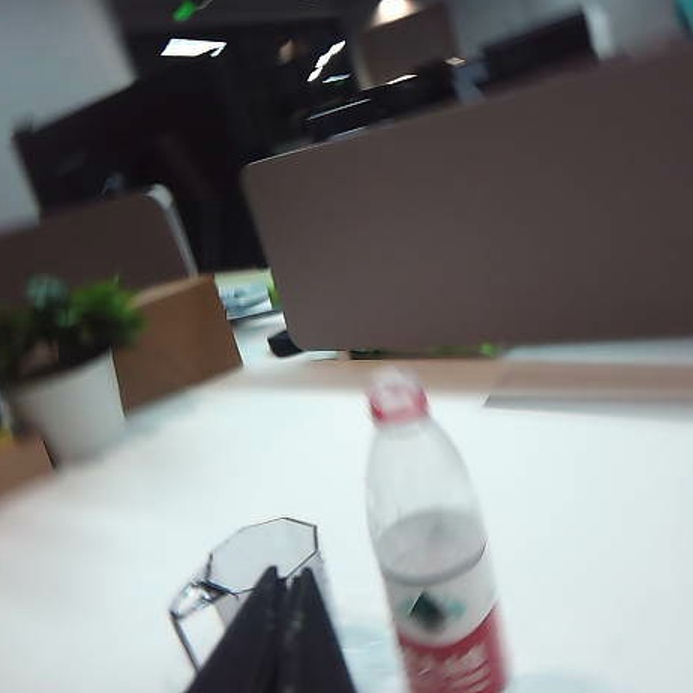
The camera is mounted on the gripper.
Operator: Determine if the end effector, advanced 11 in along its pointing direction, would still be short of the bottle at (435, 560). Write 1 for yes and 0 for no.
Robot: 0
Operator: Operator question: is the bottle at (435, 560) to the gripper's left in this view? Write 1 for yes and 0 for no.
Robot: 0
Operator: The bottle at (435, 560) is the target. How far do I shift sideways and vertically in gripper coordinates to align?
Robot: right 1.9 in, down 8.2 in
